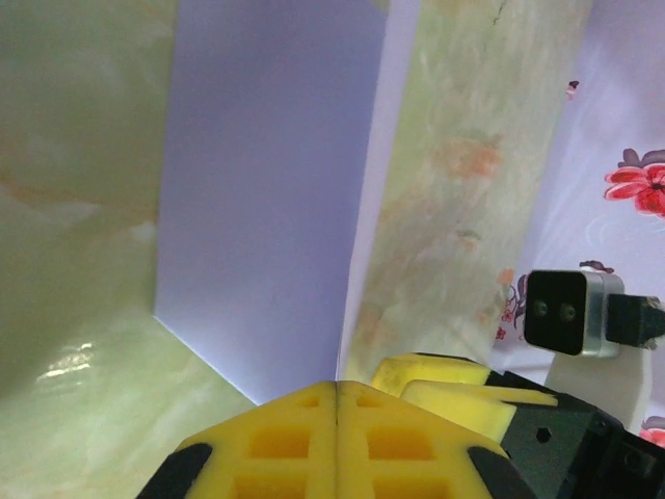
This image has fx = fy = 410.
distance from camera to point (168, 125) ... 9.1 centimetres
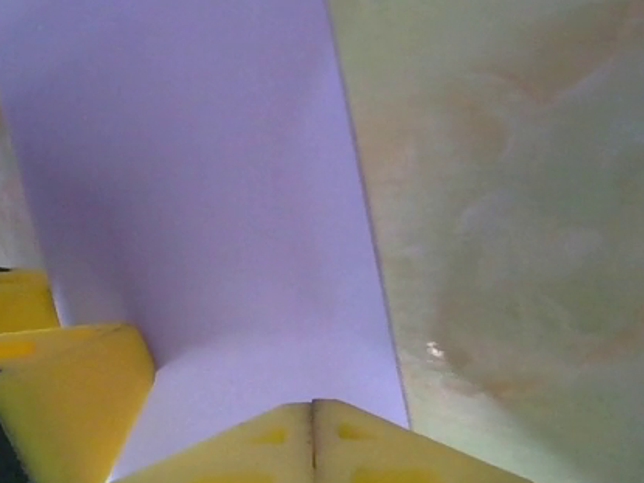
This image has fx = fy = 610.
distance from camera to point (272, 340) ... 12.9 centimetres
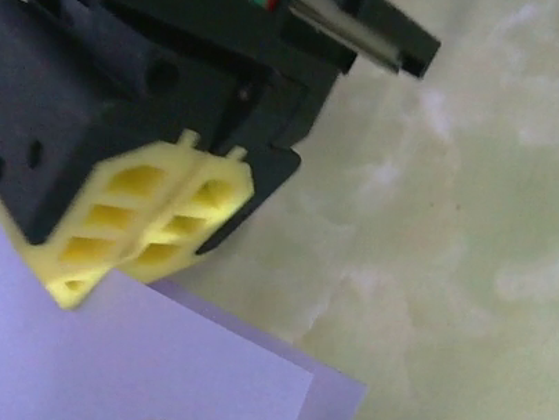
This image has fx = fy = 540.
distance from camera to point (77, 355) ... 13.0 centimetres
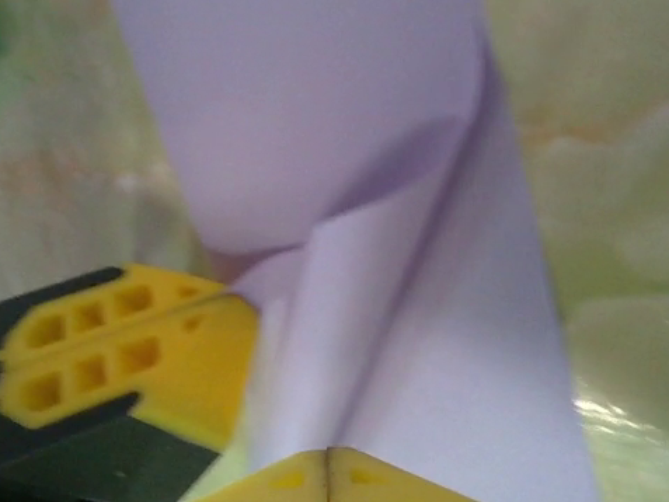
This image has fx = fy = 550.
distance from camera to point (254, 501) ... 7.2 centimetres
